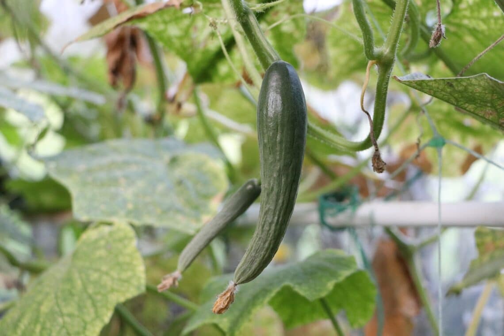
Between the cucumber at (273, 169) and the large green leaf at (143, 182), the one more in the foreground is the cucumber.
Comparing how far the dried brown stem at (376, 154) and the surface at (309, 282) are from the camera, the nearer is the dried brown stem at (376, 154).
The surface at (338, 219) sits seven hundred sixty-eight millimetres from the camera.
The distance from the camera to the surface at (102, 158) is eight hundred eleven millimetres.
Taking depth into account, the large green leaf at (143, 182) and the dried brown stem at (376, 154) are three hundred thirty millimetres apart.
